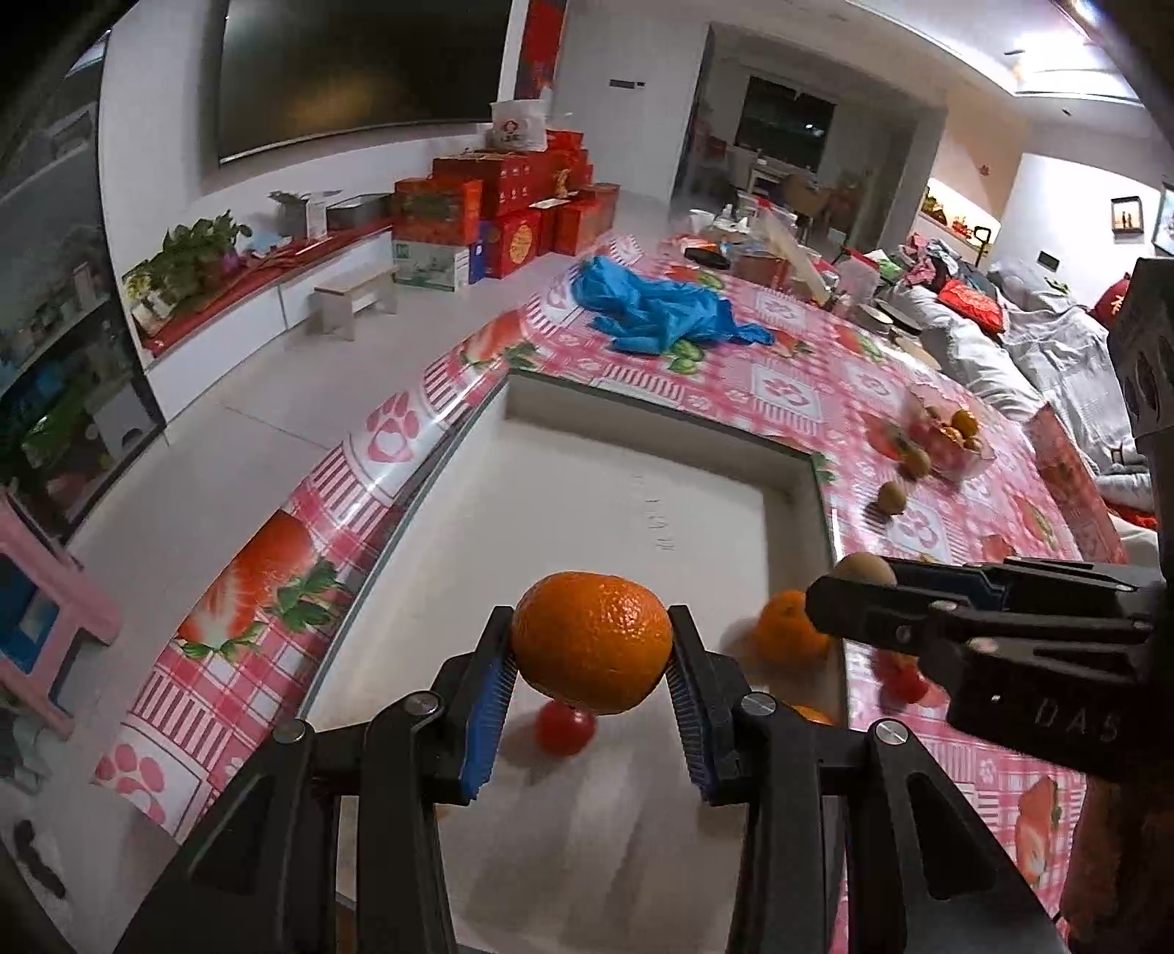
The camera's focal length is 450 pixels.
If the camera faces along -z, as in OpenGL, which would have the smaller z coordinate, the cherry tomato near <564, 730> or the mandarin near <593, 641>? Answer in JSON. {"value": "the cherry tomato"}
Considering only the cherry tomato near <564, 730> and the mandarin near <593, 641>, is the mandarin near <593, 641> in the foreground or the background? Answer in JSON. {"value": "the foreground"}
